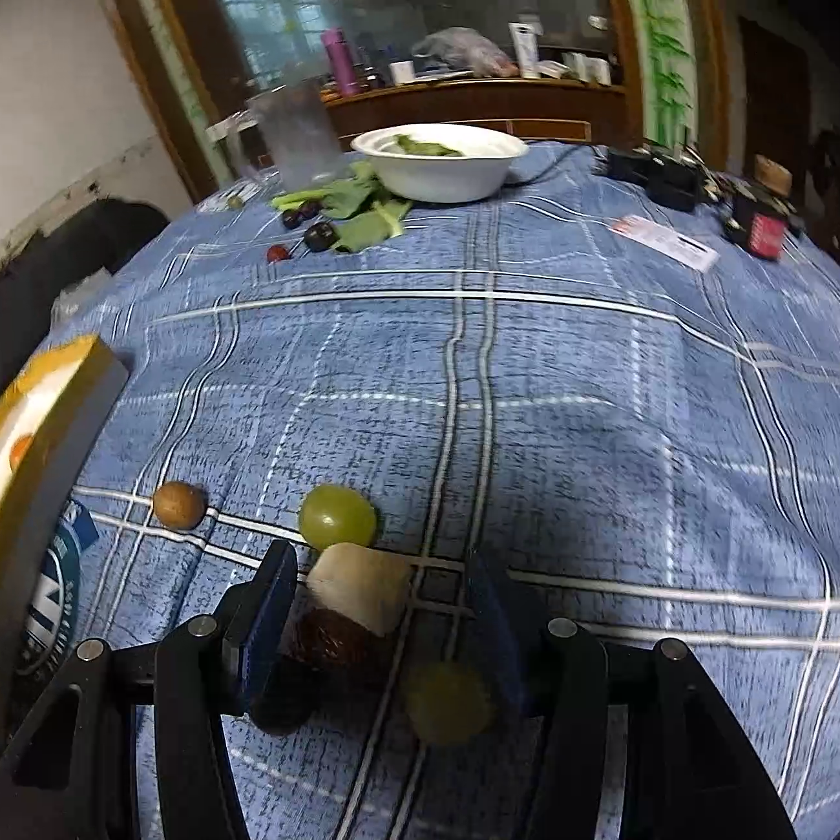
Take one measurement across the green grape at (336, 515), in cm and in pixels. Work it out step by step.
Physical size ≈ 2.6 cm
Edges: (299, 519), (375, 512)
Size in the image = √((375 - 299)² + (519 - 512)²) = 76 px
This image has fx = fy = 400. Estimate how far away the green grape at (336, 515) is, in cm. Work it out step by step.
Distance = focal length · physical size / size in the image = 400 · 2.6 / 76 = 13.7 cm
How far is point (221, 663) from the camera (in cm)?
6.6
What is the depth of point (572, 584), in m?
0.11
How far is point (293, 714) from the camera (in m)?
0.10
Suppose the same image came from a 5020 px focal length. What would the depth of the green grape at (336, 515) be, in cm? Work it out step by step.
Distance = focal length · physical size / size in the image = 5020 · 2.6 / 76 = 171.7 cm
